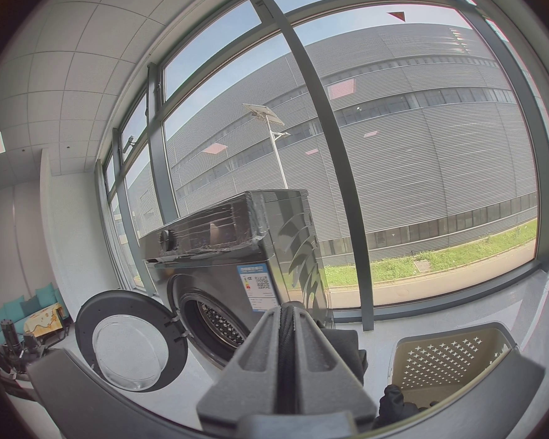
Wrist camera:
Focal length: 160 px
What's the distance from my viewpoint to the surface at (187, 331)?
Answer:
52 cm
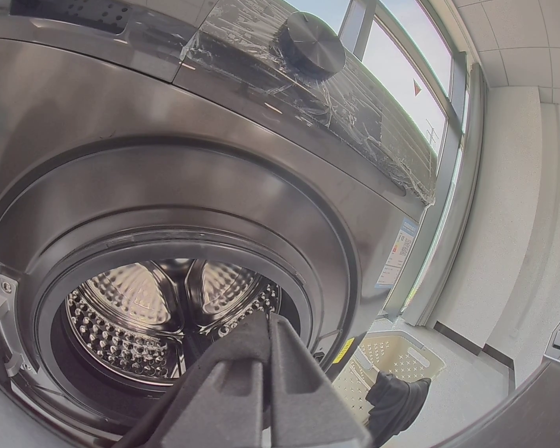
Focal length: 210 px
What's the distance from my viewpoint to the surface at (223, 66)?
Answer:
11 cm
